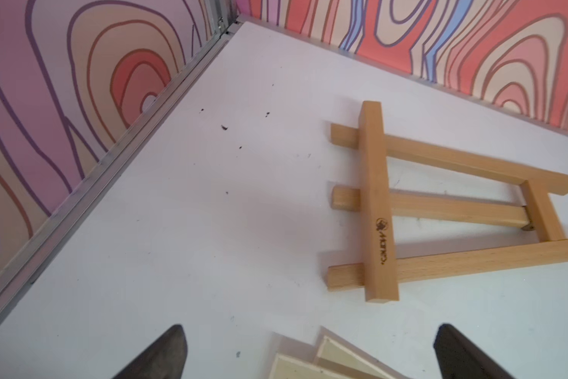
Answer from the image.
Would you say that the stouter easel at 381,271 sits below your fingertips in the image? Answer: no
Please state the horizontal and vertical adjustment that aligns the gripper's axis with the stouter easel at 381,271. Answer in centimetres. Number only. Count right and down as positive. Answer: (+5.6, +5.3)
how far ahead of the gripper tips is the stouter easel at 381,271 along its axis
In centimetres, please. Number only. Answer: 9.2
